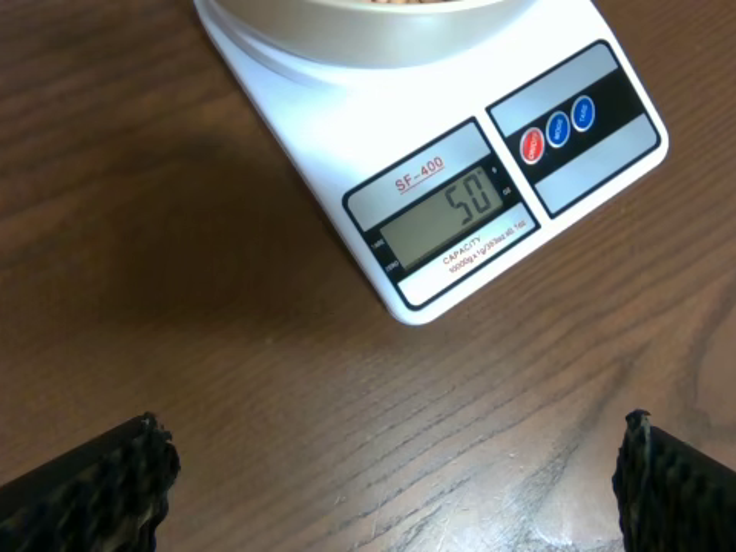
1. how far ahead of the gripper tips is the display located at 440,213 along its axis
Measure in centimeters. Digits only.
12.4
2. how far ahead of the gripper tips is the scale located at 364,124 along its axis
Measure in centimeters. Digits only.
13.5
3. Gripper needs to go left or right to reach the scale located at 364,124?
left
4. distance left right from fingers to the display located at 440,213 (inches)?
0.7 to the right
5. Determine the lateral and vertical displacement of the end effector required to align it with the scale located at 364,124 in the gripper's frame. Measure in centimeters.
1.4 to the left and 3.9 up
